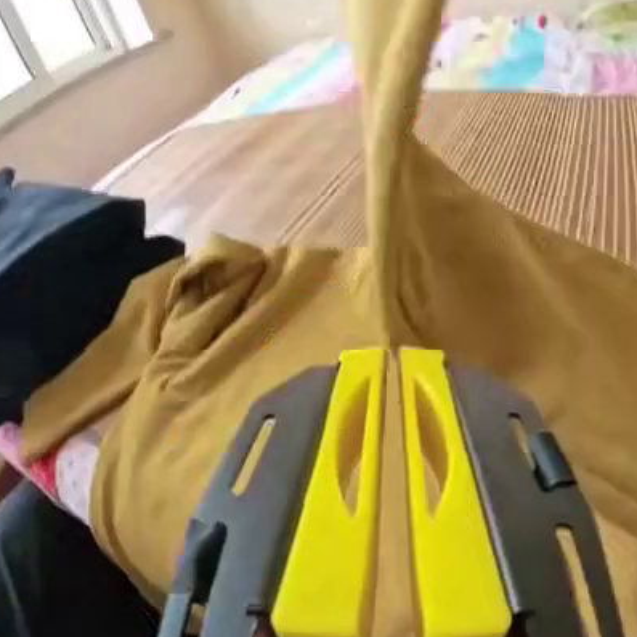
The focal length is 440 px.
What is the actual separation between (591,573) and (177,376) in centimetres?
39.1

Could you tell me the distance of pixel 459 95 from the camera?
82.2 cm

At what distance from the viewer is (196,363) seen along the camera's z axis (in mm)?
401

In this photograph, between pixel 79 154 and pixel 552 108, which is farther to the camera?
pixel 79 154

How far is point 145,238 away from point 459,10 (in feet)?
4.835

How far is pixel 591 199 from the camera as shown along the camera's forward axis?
0.460 metres

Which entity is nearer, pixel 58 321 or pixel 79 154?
pixel 58 321

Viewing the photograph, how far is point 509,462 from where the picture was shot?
0.251ft

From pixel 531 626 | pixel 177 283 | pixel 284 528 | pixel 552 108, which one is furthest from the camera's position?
pixel 552 108

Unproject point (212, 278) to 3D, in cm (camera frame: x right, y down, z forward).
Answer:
(-10.8, -4.2, 45.2)

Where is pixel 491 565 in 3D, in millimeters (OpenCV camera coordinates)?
(27, 39, 60)

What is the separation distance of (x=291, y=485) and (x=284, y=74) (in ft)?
5.383

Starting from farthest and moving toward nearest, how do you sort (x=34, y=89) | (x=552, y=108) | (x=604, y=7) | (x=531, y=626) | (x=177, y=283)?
(x=34, y=89) > (x=604, y=7) > (x=552, y=108) > (x=177, y=283) > (x=531, y=626)

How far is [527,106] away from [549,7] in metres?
0.922

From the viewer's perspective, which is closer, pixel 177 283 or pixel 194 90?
pixel 177 283

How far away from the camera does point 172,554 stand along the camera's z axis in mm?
314

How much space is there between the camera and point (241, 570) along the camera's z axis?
64 millimetres

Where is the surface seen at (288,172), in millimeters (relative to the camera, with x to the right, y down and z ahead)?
(-57, -257, 771)

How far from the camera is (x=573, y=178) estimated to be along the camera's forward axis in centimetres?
50.4

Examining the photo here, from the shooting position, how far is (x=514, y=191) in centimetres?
51.9

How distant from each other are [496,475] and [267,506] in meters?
0.043

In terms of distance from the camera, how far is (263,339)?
0.404m

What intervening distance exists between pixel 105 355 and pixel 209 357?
0.635 ft
